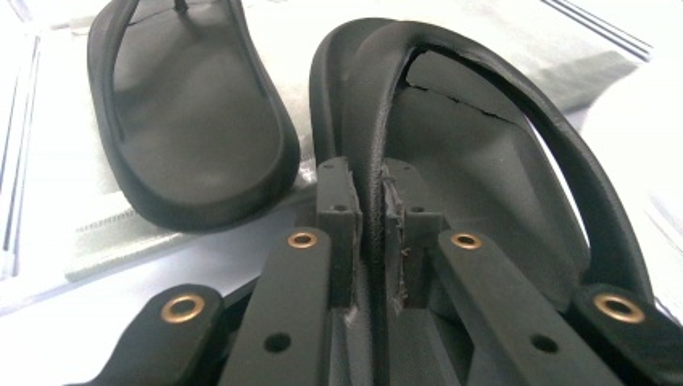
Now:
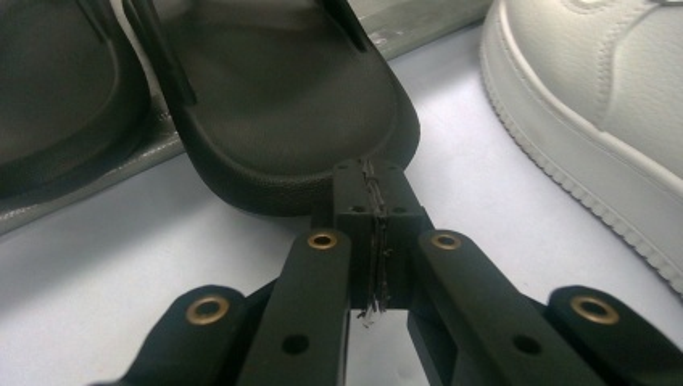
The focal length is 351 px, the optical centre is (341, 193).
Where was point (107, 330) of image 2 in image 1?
hidden
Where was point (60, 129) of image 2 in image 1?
[240, 177]
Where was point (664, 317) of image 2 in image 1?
out of view
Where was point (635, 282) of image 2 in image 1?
out of view
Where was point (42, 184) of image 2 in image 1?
[225, 222]
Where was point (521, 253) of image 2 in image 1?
hidden
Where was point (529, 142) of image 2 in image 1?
hidden
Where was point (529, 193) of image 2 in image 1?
hidden
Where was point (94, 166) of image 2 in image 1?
[260, 211]
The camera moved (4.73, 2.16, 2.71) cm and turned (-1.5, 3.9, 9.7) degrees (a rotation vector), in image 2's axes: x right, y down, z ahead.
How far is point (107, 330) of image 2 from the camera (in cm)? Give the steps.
Match in image 1: hidden, so can't triangulate
Estimated depth ~ 12.2 cm
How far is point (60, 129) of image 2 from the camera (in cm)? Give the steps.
Match in image 1: (240, 177)
Lens distortion: small
Without the rotation = (240, 177) rotated by (1.5, -3.9, -9.7) degrees = (211, 187)
Parallax in x = 211 - 60 = 151 px
Pixels from centre = 211 - 341 = -130 px
Depth = (focal length * move right - pixels from centre * move ahead) / parallax = (351 * 4.73 - (-130) * 2.71) / 151 = (1660.23 - (-352.3)) / 151 = 2012.53 / 151 = 13.3 cm
